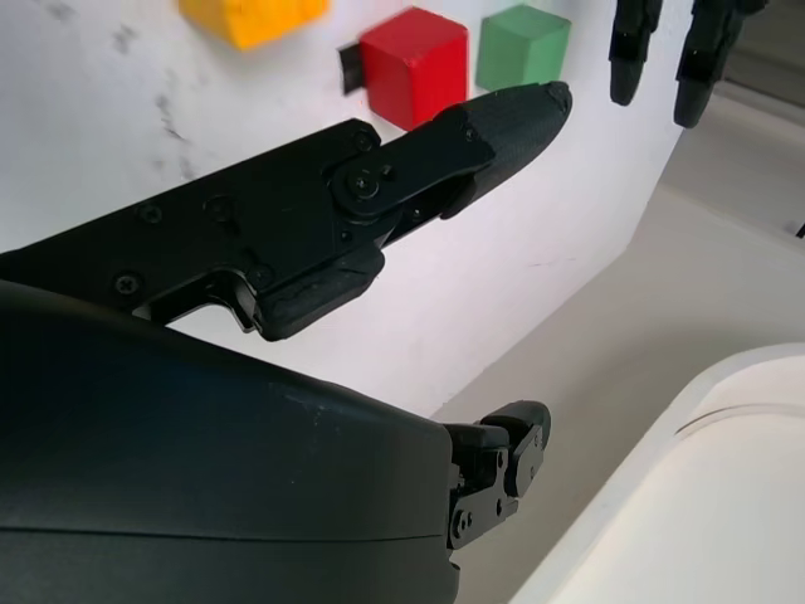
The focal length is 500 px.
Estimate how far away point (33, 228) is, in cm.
23.5
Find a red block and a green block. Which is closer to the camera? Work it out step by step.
Red block: pixel (415, 53), depth ≈ 26.5 cm
Green block: pixel (523, 38), depth ≈ 33.2 cm
Compare the depths: 26.5 < 33.2
Answer: red block
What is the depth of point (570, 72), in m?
0.469
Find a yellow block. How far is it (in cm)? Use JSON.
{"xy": [247, 24], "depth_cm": 19.1}
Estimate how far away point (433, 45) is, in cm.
26.7
